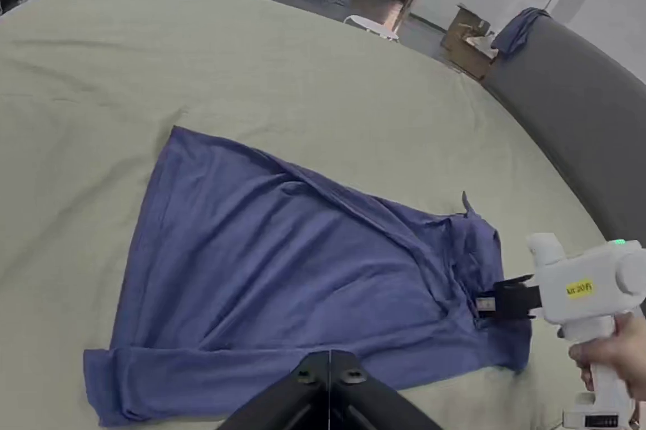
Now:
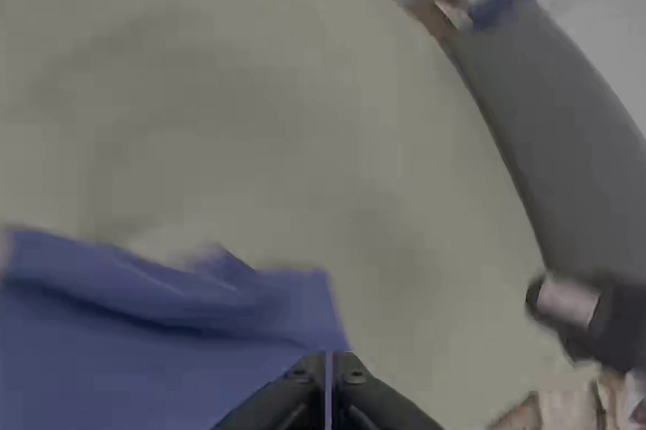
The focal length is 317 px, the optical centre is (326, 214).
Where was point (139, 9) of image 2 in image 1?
[247, 123]
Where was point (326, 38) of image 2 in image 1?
[388, 113]
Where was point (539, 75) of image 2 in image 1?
[573, 86]
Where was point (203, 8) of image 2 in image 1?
[292, 113]
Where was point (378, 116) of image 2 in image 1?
[446, 170]
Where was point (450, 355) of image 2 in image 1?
[546, 354]
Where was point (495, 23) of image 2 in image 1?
[521, 44]
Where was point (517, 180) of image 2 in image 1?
[579, 192]
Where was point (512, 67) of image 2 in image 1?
[548, 86]
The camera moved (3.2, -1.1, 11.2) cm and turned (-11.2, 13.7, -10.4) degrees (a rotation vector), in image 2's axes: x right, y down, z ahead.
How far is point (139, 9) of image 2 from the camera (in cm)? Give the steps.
Match in image 1: (247, 123)
Lens distortion: too large to triangulate
Depth ≈ 28.4 cm
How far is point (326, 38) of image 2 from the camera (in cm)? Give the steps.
Match in image 1: (388, 113)
Lens distortion: too large to triangulate
Depth ≈ 55.6 cm
